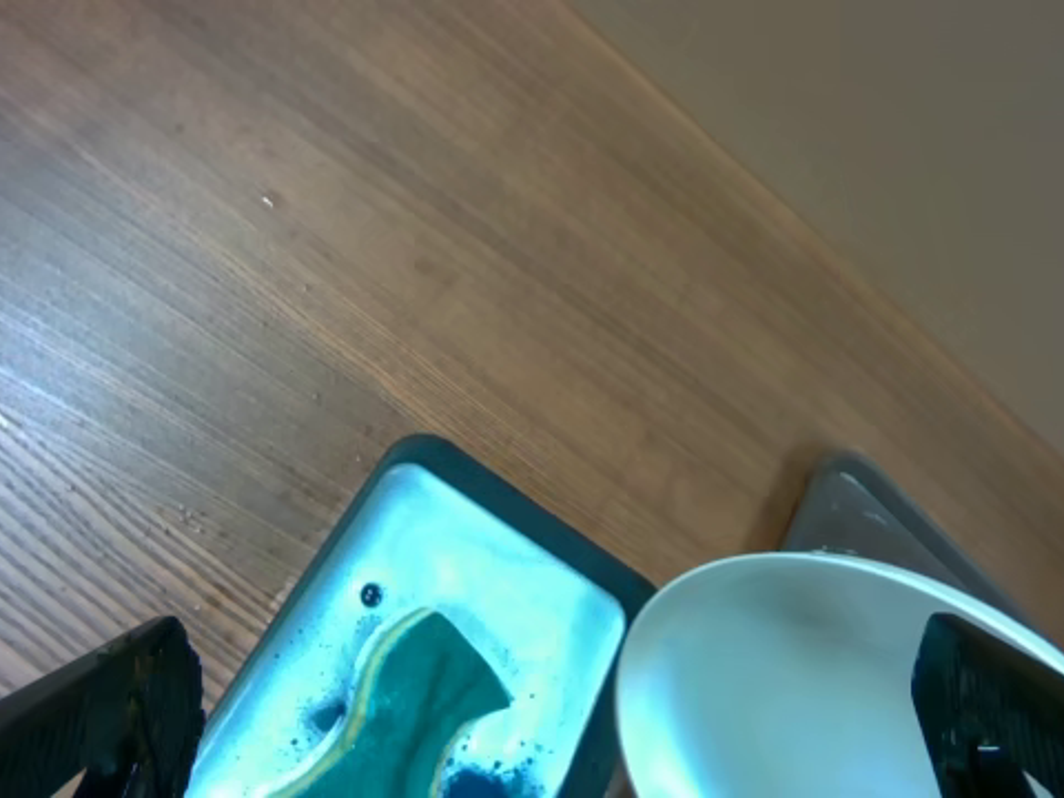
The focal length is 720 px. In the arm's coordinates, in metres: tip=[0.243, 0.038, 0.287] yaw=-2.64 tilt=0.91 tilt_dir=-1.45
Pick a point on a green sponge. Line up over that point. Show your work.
Green sponge: pixel (431, 686)
Where the gripper would land: (285, 668)
Error right in the picture ≈ 0.074 m
Error up in the picture ≈ -0.007 m
Picture right, in the arm's axes = (cos(yaw), sin(yaw)) = (cos(-2.64), sin(-2.64)) = (-0.877, -0.481)
Picture up, in the arm's axes = (-sin(yaw), cos(yaw)) = (0.481, -0.877)
Move = error right · picture right + error up · picture up = 0.074 · (-0.877, -0.481) + (-0.007) · (0.481, -0.877) = (-0.068, -0.029) m
Target = tip + move = (0.243, 0.038) + (-0.068, -0.029) = (0.175, 0.009) m
Length of the move = √((-0.068)² + (-0.029)²) = 0.074 m
Already lined up (within 0.02 m)? 0.074 ≥ 0.02, so no
